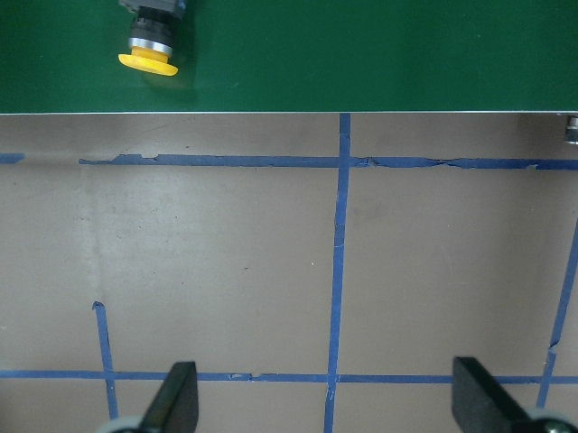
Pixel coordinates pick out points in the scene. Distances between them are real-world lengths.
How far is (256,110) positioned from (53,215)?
24.0cm

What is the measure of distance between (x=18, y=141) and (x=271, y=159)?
235 millimetres

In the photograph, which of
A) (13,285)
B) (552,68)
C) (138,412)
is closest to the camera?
(552,68)

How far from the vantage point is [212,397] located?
1.532ft

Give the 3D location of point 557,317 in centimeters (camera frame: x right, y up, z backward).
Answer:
(28.0, -10.6, -43.9)

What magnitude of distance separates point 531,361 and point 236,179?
14.61 inches

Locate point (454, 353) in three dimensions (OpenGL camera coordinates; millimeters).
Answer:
(176, -147, -451)

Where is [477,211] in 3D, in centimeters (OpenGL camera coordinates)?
(18.1, 0.5, -40.7)

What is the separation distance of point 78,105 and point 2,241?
0.198m

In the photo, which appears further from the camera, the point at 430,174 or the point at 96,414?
the point at 96,414

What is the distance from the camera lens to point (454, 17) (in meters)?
0.296

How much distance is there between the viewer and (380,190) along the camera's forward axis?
40.2 centimetres

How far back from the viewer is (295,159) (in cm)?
39.3

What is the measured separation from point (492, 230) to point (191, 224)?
295mm

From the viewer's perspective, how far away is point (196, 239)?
16.37 inches

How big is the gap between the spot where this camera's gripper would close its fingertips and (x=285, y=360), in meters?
0.310

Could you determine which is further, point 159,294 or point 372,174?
point 159,294

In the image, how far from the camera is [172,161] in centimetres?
39.4

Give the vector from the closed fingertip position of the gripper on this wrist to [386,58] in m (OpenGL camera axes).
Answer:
(0.057, 0.172, -0.143)

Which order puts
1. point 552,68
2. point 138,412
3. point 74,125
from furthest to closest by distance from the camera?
point 138,412 > point 74,125 > point 552,68

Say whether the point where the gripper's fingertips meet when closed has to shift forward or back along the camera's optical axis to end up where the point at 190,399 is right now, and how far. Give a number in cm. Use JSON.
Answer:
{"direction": "back", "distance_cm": 2.4}

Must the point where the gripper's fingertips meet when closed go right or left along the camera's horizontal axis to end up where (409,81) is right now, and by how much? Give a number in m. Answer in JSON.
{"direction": "right", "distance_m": 0.075}

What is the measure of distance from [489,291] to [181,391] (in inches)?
15.23

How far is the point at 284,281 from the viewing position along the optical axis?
1.405 ft

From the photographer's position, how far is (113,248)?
418 millimetres

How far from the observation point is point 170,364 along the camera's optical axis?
0.456m

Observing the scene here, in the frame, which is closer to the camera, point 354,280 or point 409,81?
point 409,81
